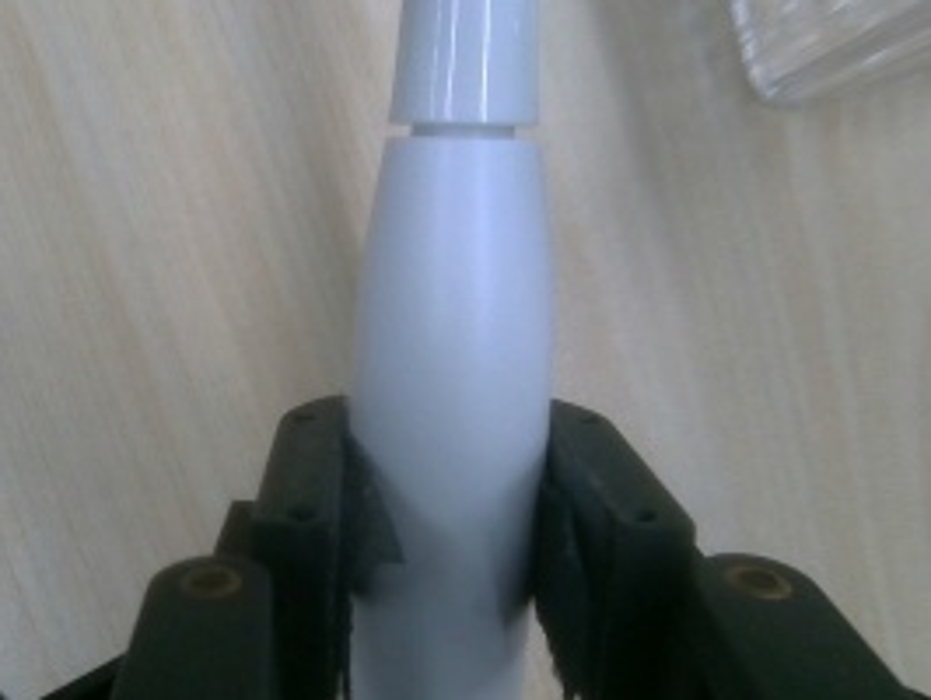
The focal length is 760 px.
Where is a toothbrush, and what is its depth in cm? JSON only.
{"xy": [446, 400], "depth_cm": 8.4}
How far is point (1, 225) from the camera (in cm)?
13.0
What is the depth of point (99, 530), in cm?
13.8
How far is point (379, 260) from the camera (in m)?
0.086
